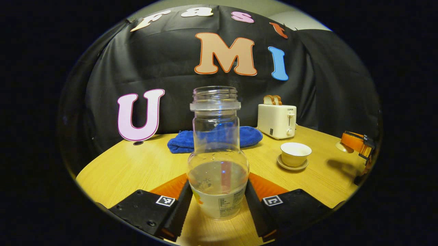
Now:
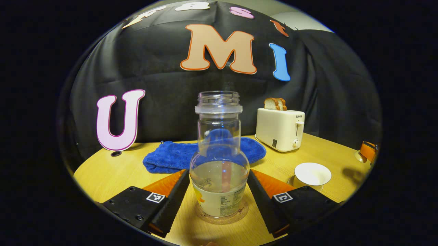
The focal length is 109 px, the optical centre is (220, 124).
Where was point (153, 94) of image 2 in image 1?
[172, 93]
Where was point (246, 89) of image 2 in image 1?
[248, 88]
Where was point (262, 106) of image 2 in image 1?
[262, 102]
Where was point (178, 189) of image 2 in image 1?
on the gripper
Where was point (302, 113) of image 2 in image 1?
[294, 107]
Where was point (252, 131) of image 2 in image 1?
[255, 123]
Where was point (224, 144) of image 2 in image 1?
moved
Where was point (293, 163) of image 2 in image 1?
hidden
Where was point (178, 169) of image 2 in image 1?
hidden
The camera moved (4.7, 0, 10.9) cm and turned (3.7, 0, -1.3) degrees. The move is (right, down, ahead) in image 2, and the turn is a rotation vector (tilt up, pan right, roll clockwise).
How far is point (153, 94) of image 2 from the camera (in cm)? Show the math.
Same point in image 1: (172, 93)
Lens distortion: too large to triangulate
Depth ≈ 41.7 cm
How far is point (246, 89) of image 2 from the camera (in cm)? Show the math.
Same point in image 1: (248, 88)
Lens distortion: too large to triangulate
Depth ≈ 49.9 cm
